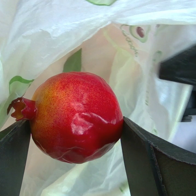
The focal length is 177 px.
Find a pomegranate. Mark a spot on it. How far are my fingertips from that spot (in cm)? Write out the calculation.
Where the fingertips would meet: at (76, 122), depth ≈ 14.9 cm
Pomegranate: at (76, 116), depth ≈ 10.6 cm
Forward = object depth - fingertip depth = 10.6 - 14.9 = -4.3 cm
Right of the fingertips ≈ 0.1 cm
Down from the fingertips ≈ -0.9 cm
Straight-line distance = √(forward² + right² + down²) = √((-4.3)² + 0.1² + (-0.9)²) = 4.4 cm
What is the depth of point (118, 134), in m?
0.122
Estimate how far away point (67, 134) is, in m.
0.106
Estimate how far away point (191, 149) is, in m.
0.636
